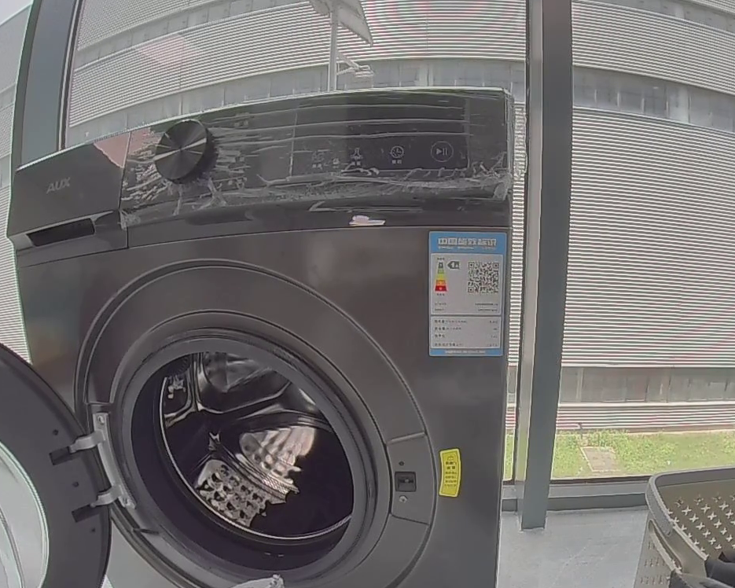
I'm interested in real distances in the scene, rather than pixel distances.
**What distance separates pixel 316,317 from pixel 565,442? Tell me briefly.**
Approximately 91.2 cm.

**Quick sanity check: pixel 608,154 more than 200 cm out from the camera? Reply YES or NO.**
NO.

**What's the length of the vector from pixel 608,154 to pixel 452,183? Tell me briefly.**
About 76.1 cm apart.

